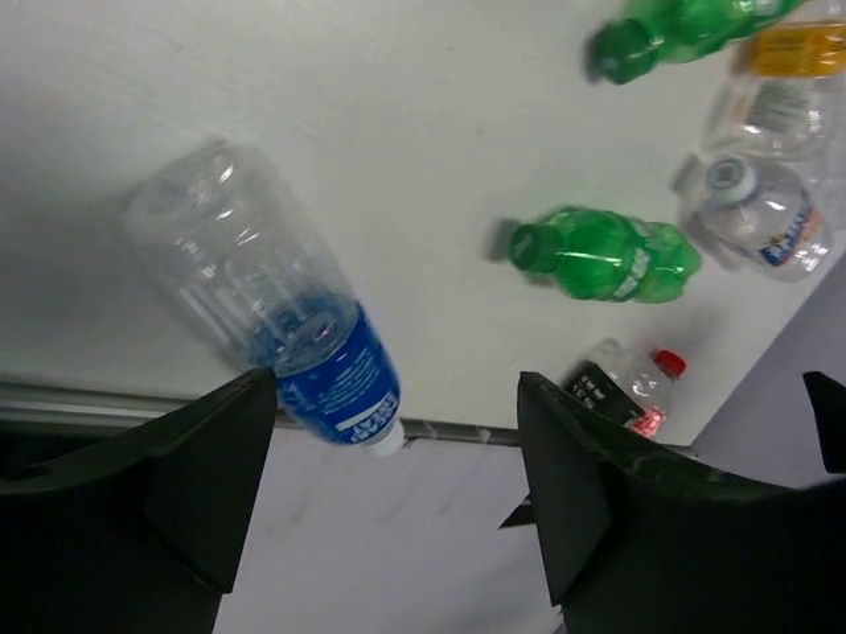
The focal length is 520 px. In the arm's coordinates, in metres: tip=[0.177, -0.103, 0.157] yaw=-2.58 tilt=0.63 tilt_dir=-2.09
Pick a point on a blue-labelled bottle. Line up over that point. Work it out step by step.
Blue-labelled bottle: at (228, 243)
Spot straight below the gripper: (243, 214)
Gap right in the image ≈ -0.011 m
Gap up in the image ≈ -0.013 m
Image right, in the arm's axes = (cos(yaw), sin(yaw)) = (cos(-2.58), sin(-2.58)) = (-0.846, -0.533)
Image up, in the arm's axes = (-sin(yaw), cos(yaw)) = (0.533, -0.846)
Move = gap right · image right + gap up · image up = -0.011 · (-0.846, -0.533) + (-0.013) · (0.533, -0.846) = (0.002, 0.017) m
Target = tip + move = (0.177, -0.103) + (0.002, 0.017) = (0.179, -0.086) m
Distance to move = √(0.002² + 0.017²) = 0.017 m
Lined up before the move (within 0.02 m)? 0.017 < 0.02, so yes
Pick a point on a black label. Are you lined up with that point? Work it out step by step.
Black label: at (591, 386)
Spot straight below the gripper: (243, 214)
Gap right in the image ≈ 0.262 m
Gap up in the image ≈ -0.212 m
Image right, in the arm's axes = (cos(yaw), sin(yaw)) = (cos(-2.58), sin(-2.58)) = (-0.846, -0.533)
Image up, in the arm's axes = (-sin(yaw), cos(yaw)) = (0.533, -0.846)
Move = gap right · image right + gap up · image up = 0.262 · (-0.846, -0.533) + (-0.212) · (0.533, -0.846) = (-0.335, 0.040) m
Target = tip + move = (0.177, -0.103) + (-0.335, 0.040) = (-0.158, -0.063) m
Distance to move = √((-0.335)² + 0.040²) = 0.337 m
Lined up (within 0.02 m)? 0.337 ≥ 0.02, so no
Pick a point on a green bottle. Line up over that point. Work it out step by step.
Green bottle: at (606, 256)
Spot straight below the gripper: (243, 214)
Gap right in the image ≈ 0.206 m
Gap up in the image ≈ -0.056 m
Image right, in the arm's axes = (cos(yaw), sin(yaw)) = (cos(-2.58), sin(-2.58)) = (-0.846, -0.533)
Image up, in the arm's axes = (-sin(yaw), cos(yaw)) = (0.533, -0.846)
Move = gap right · image right + gap up · image up = 0.206 · (-0.846, -0.533) + (-0.056) · (0.533, -0.846) = (-0.204, -0.062) m
Target = tip + move = (0.177, -0.103) + (-0.204, -0.062) = (-0.027, -0.165) m
Distance to move = √((-0.204)² + (-0.062)²) = 0.213 m
Lined up before the move (within 0.02 m)? 0.213 ≥ 0.02, so no
